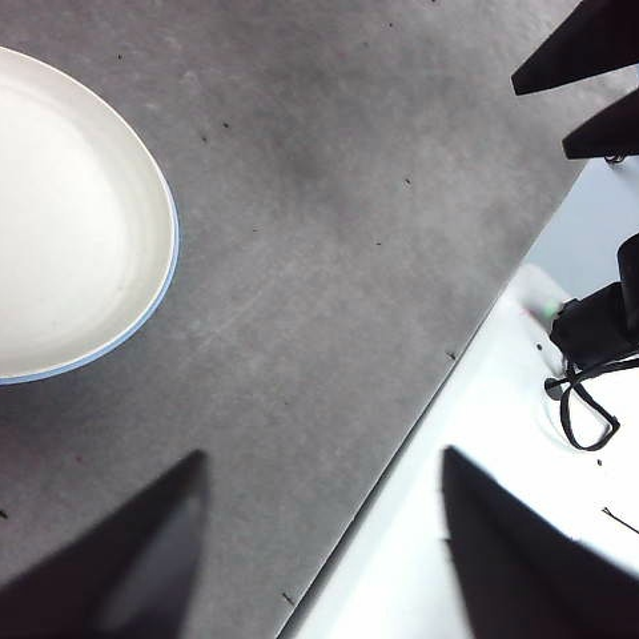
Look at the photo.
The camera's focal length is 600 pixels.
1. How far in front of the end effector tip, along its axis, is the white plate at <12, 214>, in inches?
8.0
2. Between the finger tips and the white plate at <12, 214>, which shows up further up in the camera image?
the white plate at <12, 214>
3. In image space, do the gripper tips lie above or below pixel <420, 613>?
above
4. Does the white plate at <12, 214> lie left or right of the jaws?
left
